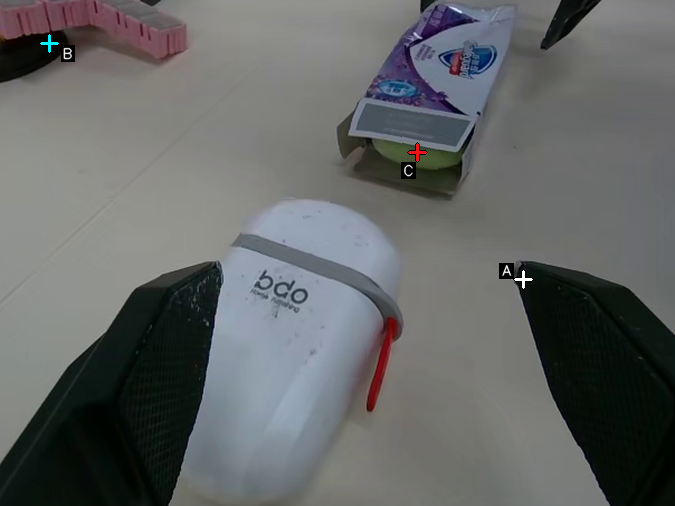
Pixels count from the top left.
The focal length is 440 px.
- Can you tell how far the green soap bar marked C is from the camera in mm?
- 218 mm.
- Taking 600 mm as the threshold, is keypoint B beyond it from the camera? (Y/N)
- N.
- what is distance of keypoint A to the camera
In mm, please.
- 101 mm.
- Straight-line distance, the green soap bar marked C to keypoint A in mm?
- 130 mm.
